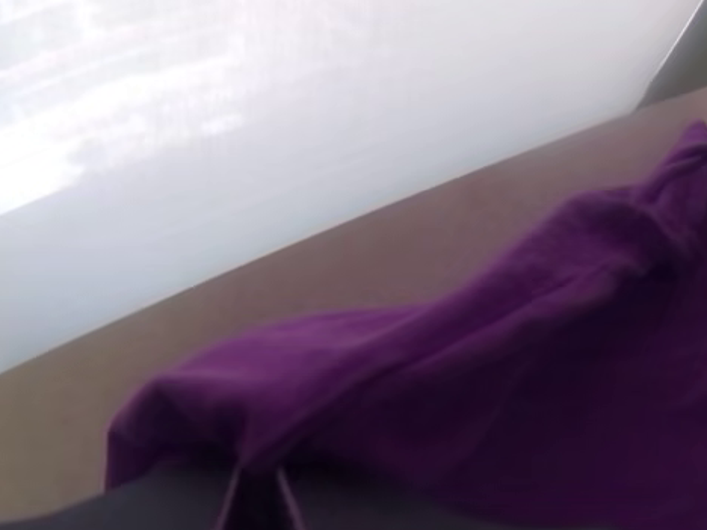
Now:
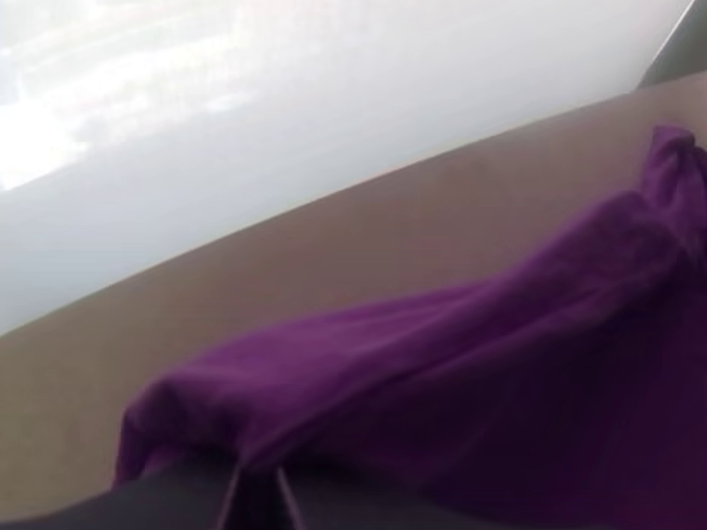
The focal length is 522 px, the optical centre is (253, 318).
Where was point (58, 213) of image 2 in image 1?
[52, 240]
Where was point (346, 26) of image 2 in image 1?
[344, 46]
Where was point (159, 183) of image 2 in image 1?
[155, 209]
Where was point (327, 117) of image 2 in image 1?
[324, 139]
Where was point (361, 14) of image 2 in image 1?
[359, 34]
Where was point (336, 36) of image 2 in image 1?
[333, 57]
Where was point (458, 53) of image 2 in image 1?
[455, 72]
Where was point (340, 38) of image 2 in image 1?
[338, 59]
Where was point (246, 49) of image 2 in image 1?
[244, 70]
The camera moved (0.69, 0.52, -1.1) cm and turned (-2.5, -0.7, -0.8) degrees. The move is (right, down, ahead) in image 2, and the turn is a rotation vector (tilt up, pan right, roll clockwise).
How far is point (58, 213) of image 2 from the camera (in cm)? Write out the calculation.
Match in image 1: (52, 240)
Lens distortion: too large to triangulate
Estimated depth ≈ 54.4 cm
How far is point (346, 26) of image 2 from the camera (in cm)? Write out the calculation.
Match in image 1: (344, 46)
Lens distortion: too large to triangulate
Estimated depth ≈ 49.2 cm
